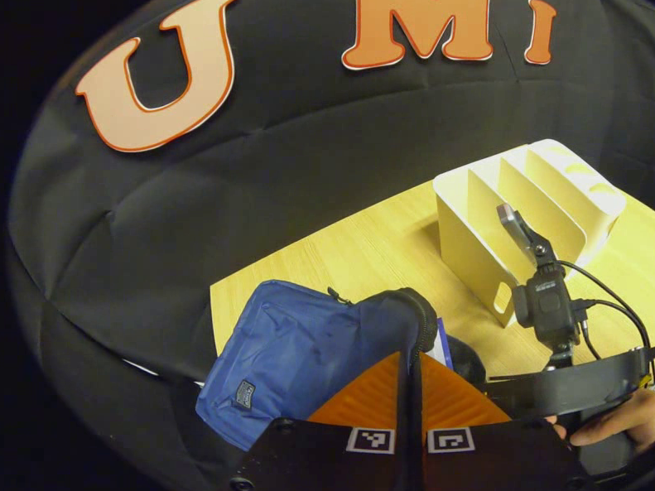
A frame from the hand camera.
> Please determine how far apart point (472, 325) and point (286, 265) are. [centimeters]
Looks like 43.7 centimeters.
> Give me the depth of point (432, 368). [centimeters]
10.7 centimeters, roughly.
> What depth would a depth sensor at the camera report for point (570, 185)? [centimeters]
That's 33.7 centimeters.
